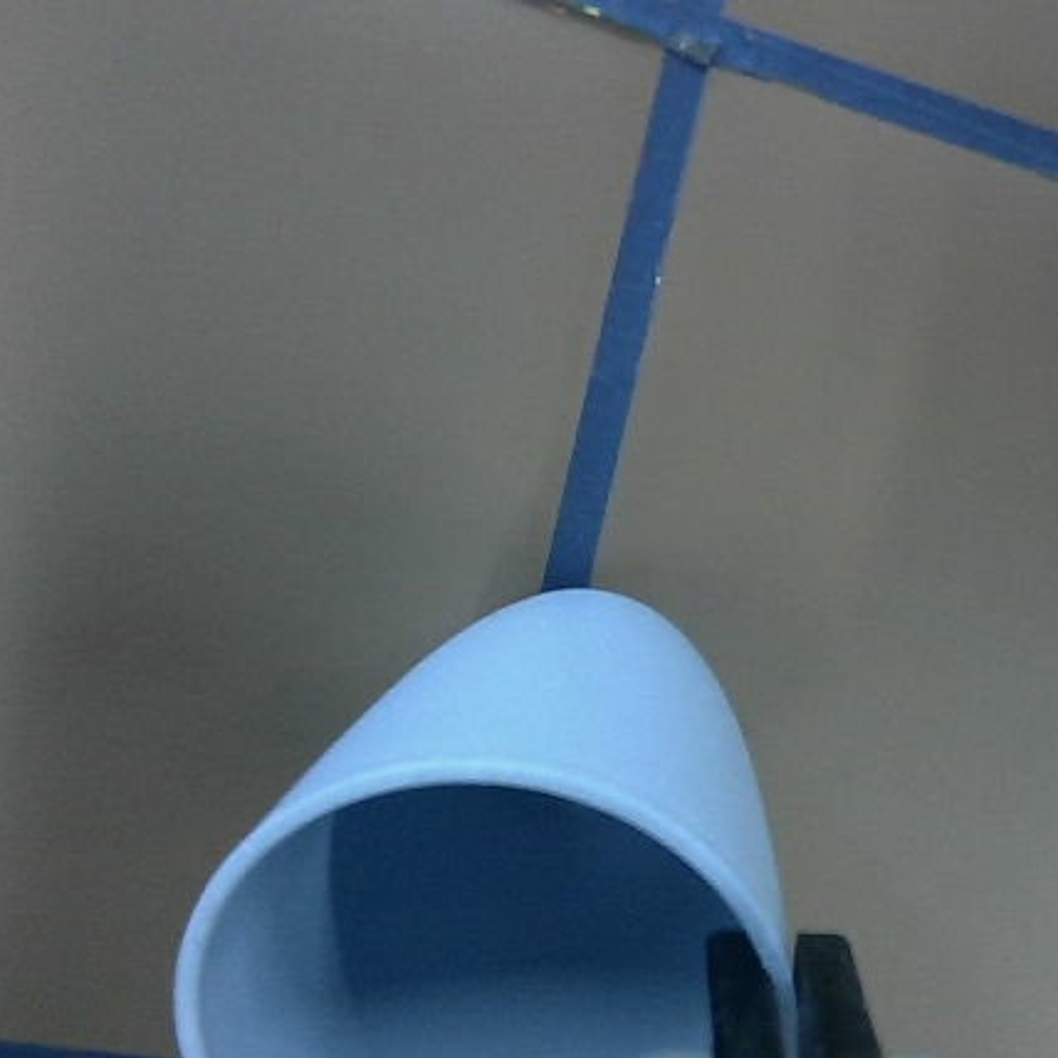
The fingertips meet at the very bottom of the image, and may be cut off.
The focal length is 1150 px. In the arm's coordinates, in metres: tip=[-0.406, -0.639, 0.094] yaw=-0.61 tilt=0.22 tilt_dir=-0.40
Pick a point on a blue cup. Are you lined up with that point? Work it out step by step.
Blue cup: at (540, 816)
Going straight down, the gripper lands at: (700, 898)
Error right in the picture ≈ -0.026 m
Error up in the picture ≈ 0.007 m
Picture right, in the arm's axes = (cos(yaw), sin(yaw)) = (cos(-0.61), sin(-0.61)) = (0.820, -0.573)
Picture up, in the arm's axes = (-sin(yaw), cos(yaw)) = (0.573, 0.820)
Move = error right × picture right + error up × picture up = -0.026 × (0.820, -0.573) + 0.007 × (0.573, 0.820) = (-0.017, 0.021) m
Target = tip + move = (-0.406, -0.639) + (-0.017, 0.021) = (-0.423, -0.618) m
Length of the move = √((-0.017)² + 0.021²) = 0.027 m
Lined up (within 0.02 m)? 0.027 ≥ 0.02, so no
